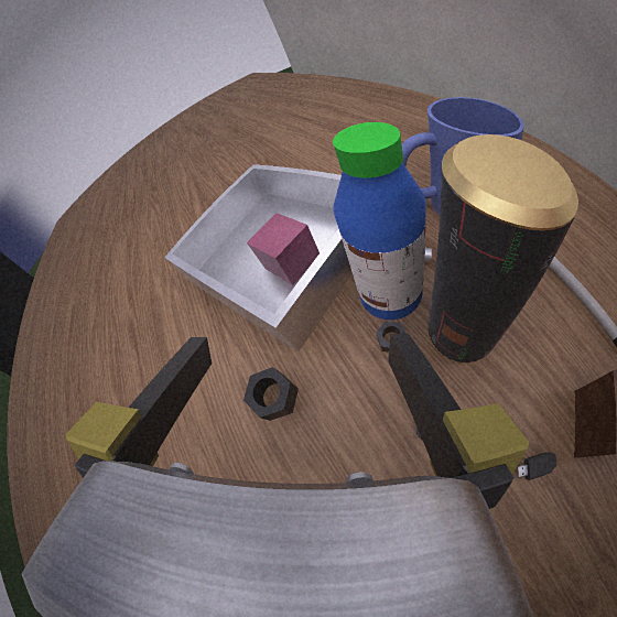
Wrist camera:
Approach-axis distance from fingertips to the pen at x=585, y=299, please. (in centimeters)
2.4 cm

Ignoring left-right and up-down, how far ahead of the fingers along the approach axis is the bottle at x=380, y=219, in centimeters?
1.0 cm

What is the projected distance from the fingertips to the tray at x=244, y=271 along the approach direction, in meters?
0.145 m

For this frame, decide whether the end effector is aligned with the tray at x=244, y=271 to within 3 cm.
No

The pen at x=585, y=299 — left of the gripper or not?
No

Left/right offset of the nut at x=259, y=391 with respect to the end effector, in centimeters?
Left by 3.2 cm

